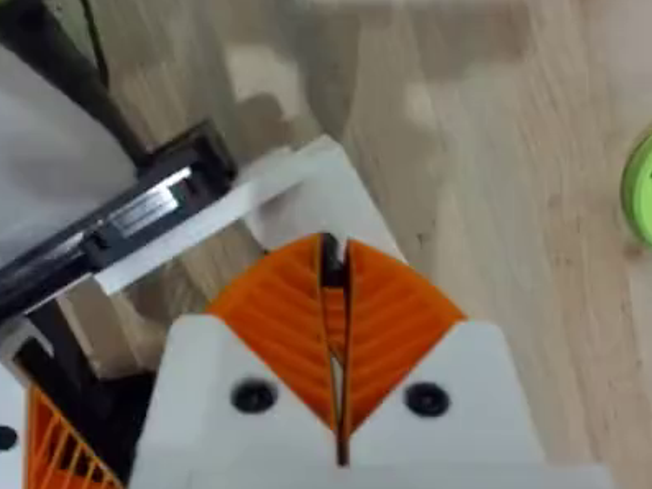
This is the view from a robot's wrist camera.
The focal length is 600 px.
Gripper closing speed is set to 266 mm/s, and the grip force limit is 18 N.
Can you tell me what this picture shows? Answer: A gripper with ribbed orange fingers on white mounts is held over a light wood-look surface, with a black device and some white pieces nearby.
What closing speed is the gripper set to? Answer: 266 mm/s
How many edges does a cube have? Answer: 12 edges
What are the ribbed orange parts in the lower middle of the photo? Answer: Gripper fingers
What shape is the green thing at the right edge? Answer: It looks round, though only part of it is in view.
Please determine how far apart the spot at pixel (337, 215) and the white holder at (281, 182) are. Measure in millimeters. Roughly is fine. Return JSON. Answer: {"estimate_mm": 25}
